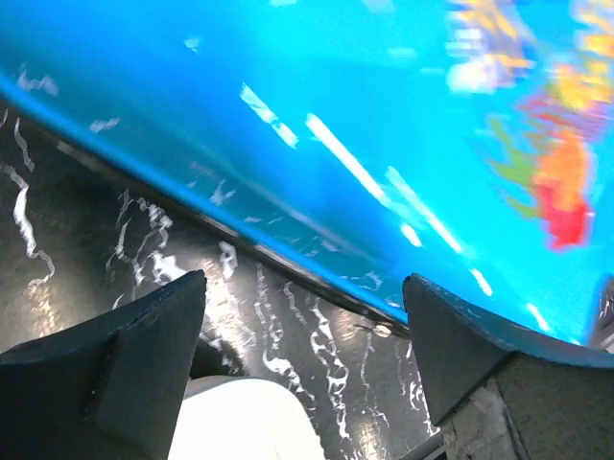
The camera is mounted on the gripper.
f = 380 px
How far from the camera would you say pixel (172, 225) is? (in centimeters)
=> 31.9
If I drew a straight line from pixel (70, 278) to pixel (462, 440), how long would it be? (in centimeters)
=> 29.1
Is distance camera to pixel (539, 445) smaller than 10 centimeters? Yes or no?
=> yes
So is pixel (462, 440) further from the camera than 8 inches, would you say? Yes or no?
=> no
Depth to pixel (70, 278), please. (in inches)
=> 11.1
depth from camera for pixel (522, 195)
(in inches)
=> 7.4
